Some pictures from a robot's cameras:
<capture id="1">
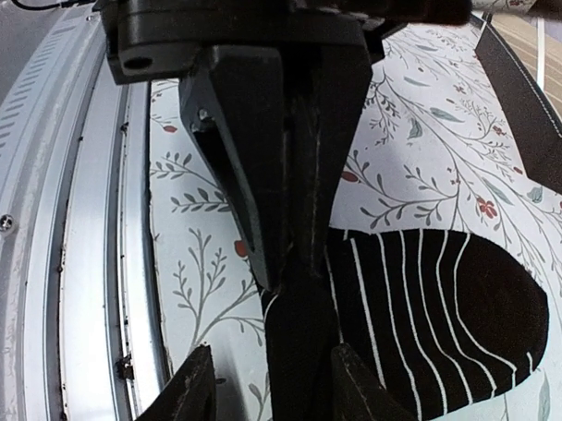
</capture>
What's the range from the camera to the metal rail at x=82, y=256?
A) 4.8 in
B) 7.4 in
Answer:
A)
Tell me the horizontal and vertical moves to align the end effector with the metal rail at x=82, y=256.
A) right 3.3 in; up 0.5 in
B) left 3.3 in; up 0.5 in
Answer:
B)
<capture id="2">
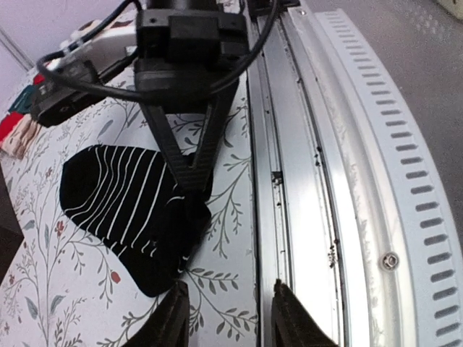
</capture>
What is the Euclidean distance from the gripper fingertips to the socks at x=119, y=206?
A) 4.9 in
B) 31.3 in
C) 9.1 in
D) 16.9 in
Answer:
A)
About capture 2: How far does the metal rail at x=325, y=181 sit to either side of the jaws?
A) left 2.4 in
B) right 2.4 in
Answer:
B)
